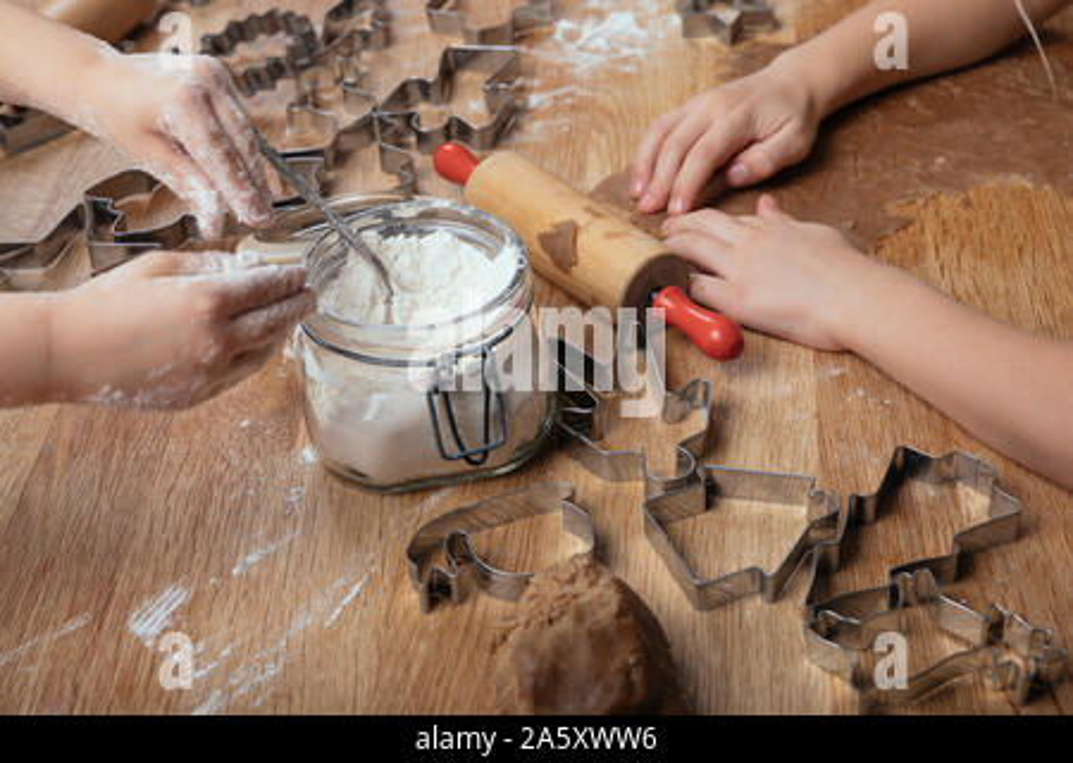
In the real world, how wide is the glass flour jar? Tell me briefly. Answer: Approximately 10.7 centimeters.
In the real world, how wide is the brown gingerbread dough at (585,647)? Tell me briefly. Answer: Approximately 7.1 centimeters.
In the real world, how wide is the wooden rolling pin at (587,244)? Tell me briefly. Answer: Approximately 4.7 centimeters.
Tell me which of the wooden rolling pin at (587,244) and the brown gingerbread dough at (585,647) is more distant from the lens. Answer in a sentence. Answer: I think the wooden rolling pin.
